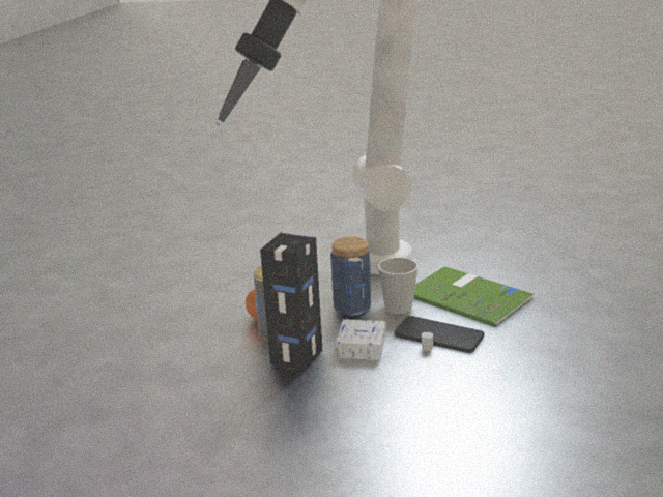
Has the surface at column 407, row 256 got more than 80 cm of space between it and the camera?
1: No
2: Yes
2
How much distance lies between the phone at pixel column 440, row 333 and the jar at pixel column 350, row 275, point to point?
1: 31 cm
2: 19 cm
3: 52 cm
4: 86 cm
2
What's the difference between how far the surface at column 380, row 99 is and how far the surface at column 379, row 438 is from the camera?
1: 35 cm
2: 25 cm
1
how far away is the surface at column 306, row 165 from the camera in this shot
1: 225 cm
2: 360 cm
1
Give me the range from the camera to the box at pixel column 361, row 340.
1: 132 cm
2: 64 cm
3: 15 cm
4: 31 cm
1
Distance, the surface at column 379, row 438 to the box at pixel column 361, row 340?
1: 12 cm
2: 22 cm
2
